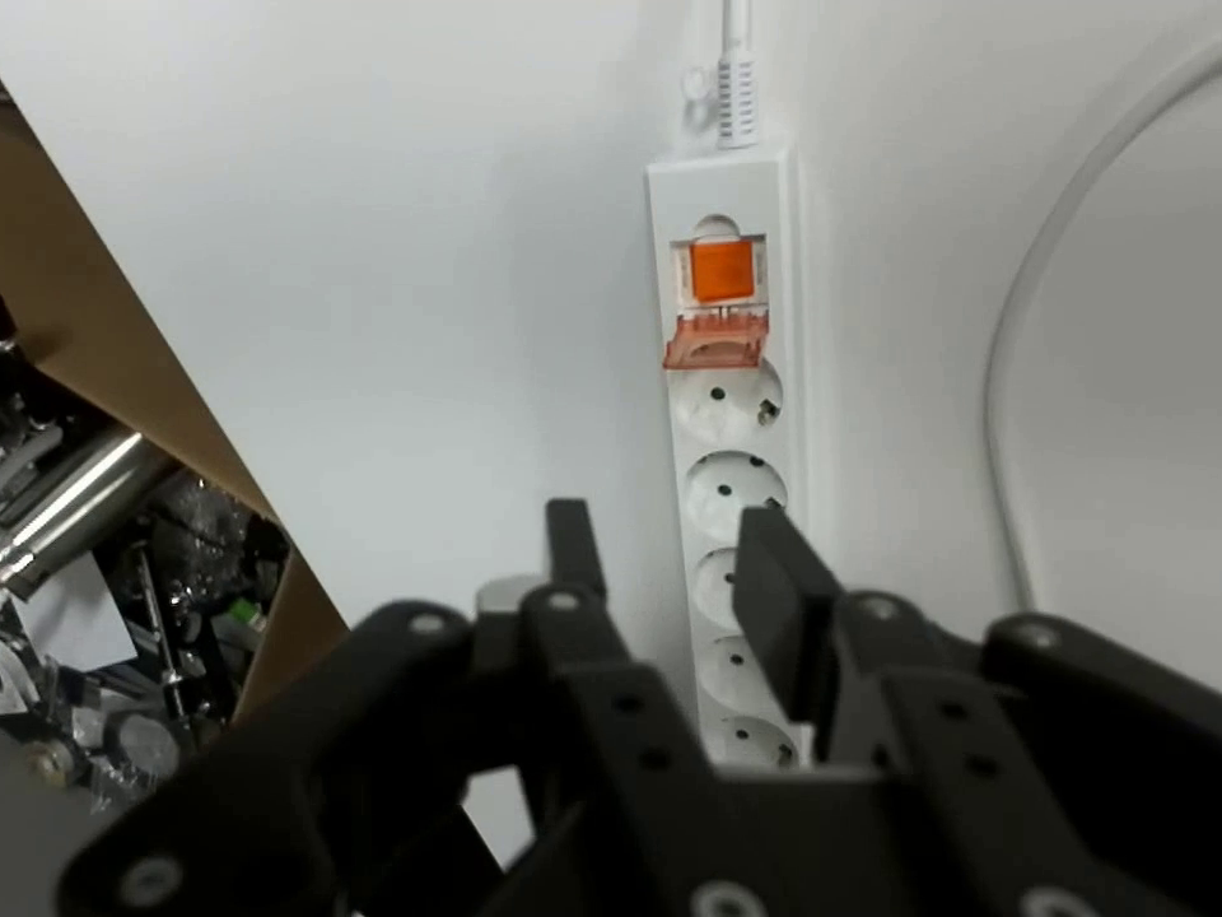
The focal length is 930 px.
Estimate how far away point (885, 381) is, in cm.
36.2
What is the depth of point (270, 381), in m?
0.470
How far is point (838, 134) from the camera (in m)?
0.330
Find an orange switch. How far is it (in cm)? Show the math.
Position in the image: (723, 259)
Opposite edges: (691, 272), (753, 269)
Size in the image = √((753 - 691)² + (272 - 269)²) = 62 px
Physical size ≈ 2.2 cm
Distance = focal length · physical size / size in the image = 930 · 2.2 / 62 = 33.0 cm
